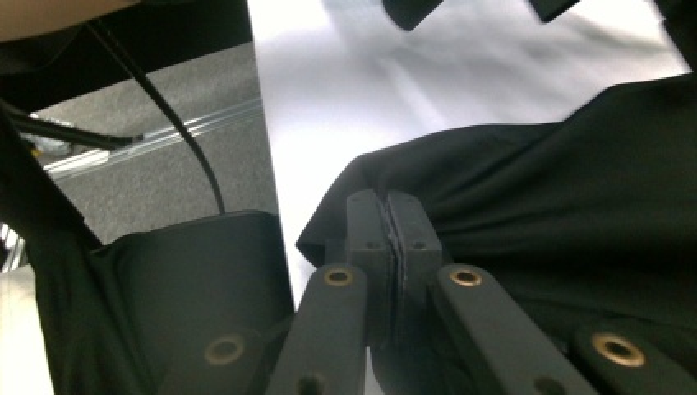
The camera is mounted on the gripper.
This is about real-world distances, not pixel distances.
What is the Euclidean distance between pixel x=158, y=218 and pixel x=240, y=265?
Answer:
94.3 centimeters
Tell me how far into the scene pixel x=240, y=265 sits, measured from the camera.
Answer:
26.2 centimeters
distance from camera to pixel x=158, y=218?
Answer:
106.8 centimeters
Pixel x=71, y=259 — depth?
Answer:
26.5 centimeters
